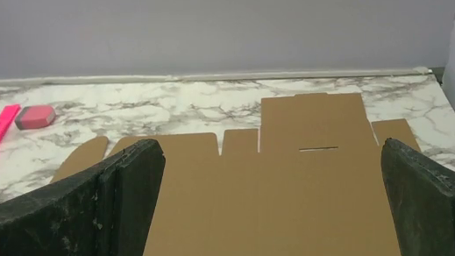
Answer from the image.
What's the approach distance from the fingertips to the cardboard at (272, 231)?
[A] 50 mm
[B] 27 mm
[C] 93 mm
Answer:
[C] 93 mm
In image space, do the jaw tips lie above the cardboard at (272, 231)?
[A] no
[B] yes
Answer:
[B] yes
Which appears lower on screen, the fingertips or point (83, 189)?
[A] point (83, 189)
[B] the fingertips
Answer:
[A] point (83, 189)
